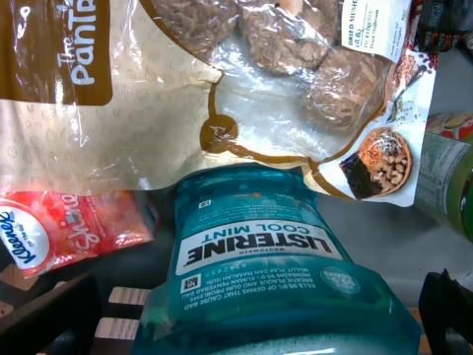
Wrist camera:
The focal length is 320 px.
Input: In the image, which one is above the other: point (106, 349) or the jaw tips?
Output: The jaw tips
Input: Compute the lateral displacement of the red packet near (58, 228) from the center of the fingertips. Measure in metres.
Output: Left by 0.102 metres
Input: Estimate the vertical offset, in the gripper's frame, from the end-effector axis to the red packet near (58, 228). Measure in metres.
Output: Down by 0.021 metres
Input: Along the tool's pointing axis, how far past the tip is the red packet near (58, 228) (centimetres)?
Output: 6.2 centimetres
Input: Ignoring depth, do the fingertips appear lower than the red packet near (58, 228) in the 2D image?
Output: Yes
